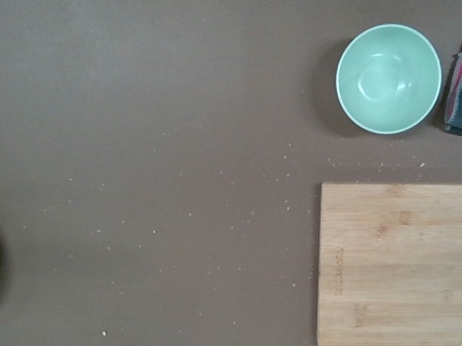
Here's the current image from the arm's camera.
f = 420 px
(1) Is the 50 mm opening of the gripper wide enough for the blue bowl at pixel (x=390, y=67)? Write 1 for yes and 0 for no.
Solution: 0
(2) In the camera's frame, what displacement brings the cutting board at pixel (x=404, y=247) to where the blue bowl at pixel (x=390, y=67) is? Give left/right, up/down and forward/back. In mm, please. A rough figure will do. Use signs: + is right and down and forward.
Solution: [-32, -222, -57]
